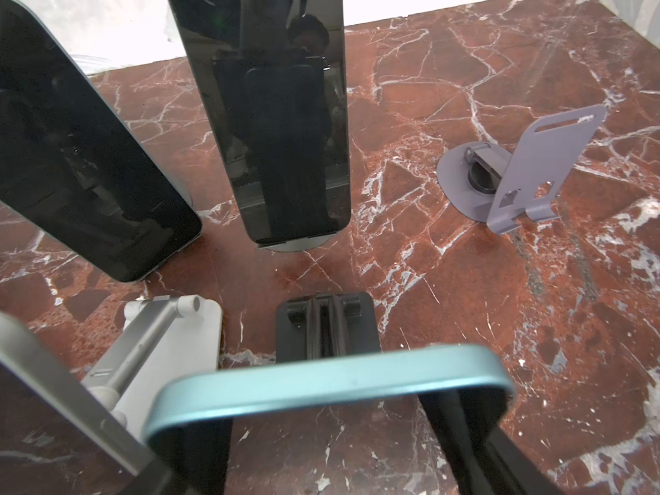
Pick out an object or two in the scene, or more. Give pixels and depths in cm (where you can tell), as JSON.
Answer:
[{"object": "black phone stand", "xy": [326, 330]}, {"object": "empty grey stand", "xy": [540, 163], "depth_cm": 18.3}]

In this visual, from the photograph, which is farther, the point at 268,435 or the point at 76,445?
the point at 268,435

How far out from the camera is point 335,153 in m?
0.163

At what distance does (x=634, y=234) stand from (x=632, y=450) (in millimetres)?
156

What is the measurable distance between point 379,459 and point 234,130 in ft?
0.640

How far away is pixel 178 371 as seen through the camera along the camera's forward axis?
0.609ft

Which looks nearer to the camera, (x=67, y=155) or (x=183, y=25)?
(x=183, y=25)

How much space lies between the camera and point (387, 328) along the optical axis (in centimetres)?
19.9

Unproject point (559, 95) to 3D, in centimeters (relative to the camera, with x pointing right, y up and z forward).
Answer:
(25.3, 15.6, 29.2)

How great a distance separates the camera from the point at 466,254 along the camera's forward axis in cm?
22.0

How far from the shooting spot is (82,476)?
0.326 feet

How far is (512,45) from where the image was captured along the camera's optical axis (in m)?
0.331

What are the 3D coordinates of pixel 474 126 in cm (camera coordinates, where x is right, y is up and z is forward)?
(14.9, 11.6, 27.7)

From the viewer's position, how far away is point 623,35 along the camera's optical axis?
33.3cm

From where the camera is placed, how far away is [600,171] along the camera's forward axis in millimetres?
248

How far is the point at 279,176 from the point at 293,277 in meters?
0.081

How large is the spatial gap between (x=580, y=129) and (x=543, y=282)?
0.103 m
